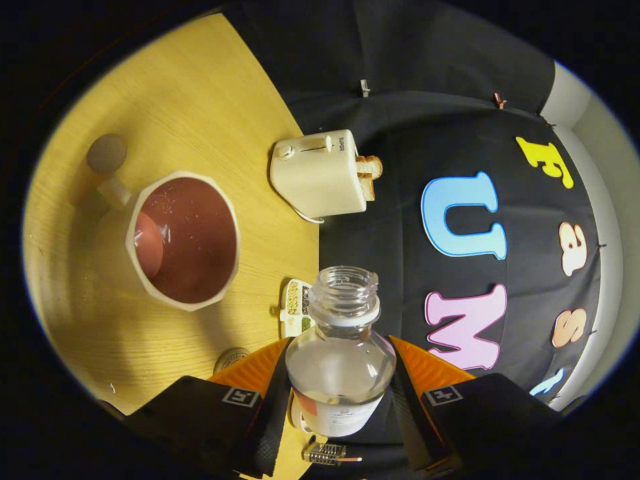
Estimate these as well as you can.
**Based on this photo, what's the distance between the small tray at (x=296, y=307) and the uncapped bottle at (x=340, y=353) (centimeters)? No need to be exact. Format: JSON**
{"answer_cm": 35}

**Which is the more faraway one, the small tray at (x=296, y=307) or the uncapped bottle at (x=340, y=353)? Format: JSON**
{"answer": "small tray"}

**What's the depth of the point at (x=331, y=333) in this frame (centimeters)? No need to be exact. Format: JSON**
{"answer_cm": 9}

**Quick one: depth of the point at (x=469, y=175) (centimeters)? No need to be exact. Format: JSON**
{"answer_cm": 63}

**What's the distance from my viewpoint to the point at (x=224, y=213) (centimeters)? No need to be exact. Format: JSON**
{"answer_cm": 13}

